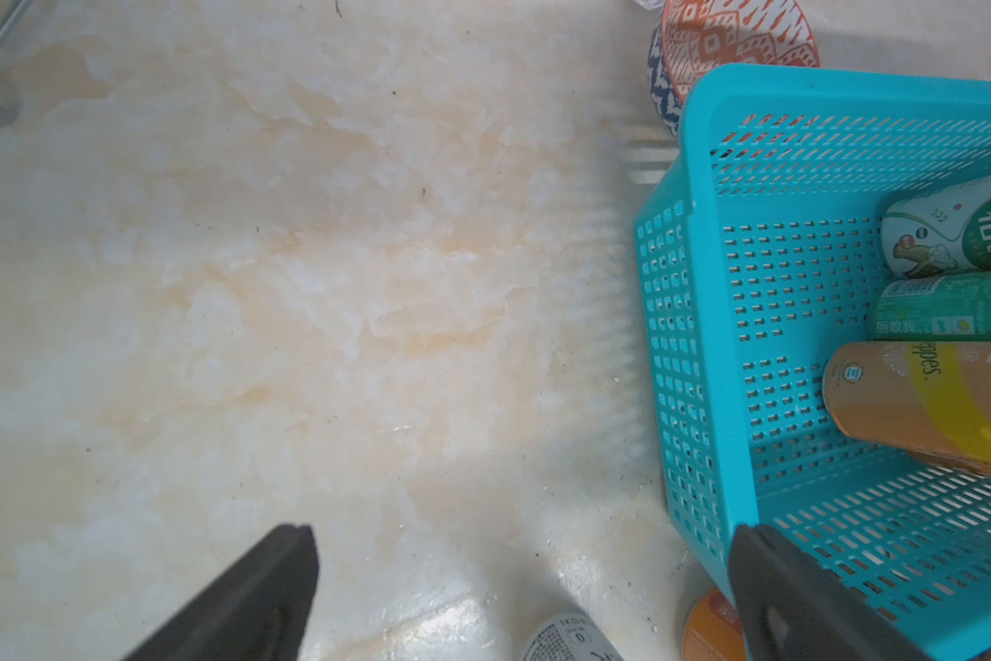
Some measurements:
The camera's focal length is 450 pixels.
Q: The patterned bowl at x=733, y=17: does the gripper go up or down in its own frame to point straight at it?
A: up
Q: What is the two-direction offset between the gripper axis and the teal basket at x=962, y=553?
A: 25.9 cm right and 15.8 cm down
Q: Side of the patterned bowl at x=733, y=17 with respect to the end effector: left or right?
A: right
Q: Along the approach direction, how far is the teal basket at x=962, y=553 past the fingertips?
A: 10.0 cm
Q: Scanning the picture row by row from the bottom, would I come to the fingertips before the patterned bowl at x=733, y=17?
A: yes
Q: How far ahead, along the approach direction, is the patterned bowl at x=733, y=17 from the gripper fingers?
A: 25.9 cm
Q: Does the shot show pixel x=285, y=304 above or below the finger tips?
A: above
